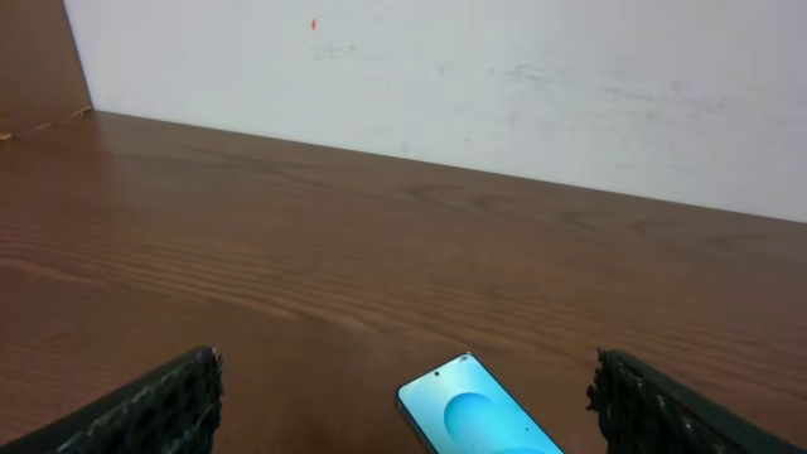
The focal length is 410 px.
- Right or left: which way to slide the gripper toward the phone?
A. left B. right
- B
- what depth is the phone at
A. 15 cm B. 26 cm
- B
